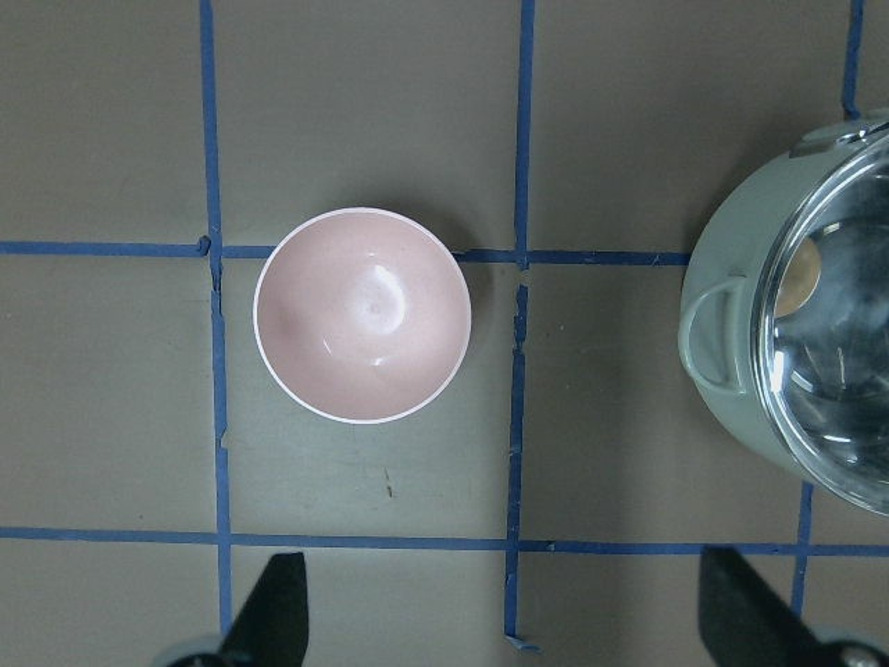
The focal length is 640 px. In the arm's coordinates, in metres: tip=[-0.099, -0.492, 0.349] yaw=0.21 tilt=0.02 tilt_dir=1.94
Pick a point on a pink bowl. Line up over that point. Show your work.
Pink bowl: pixel (363, 316)
Spot straight below the gripper: (469, 368)
Gap right in the picture ≈ -0.082 m
Gap up in the picture ≈ 0.044 m
Picture right, in the arm's axes = (cos(yaw), sin(yaw)) = (cos(0.21), sin(0.21)) = (0.978, 0.208)
Picture up, in the arm's axes = (-sin(yaw), cos(yaw)) = (-0.208, 0.978)
Move = gap right * picture right + gap up * picture up = -0.082 * (0.978, 0.208) + 0.044 * (-0.208, 0.978) = (-0.089, 0.026) m
Target = tip + move = (-0.099, -0.492) + (-0.089, 0.026) = (-0.188, -0.466) m
Distance to move = sqrt((-0.089)^2 + 0.026^2) = 0.093 m
Lined up to begin with (within 0.02 m)? 0.093 >= 0.02, so no
